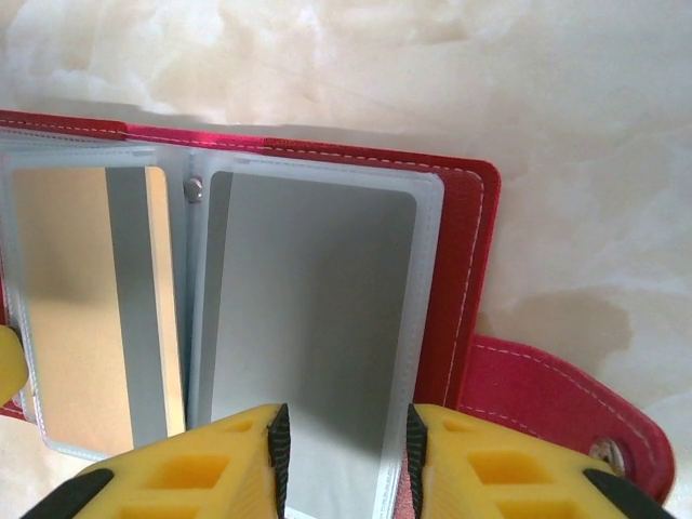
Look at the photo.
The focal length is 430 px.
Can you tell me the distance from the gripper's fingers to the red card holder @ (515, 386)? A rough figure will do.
Roughly 41mm.
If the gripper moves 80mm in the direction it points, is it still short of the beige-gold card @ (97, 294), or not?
Nope.
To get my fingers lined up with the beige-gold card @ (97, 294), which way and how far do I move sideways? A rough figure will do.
Left by 71mm.
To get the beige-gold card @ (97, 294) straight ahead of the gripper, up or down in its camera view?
Up.
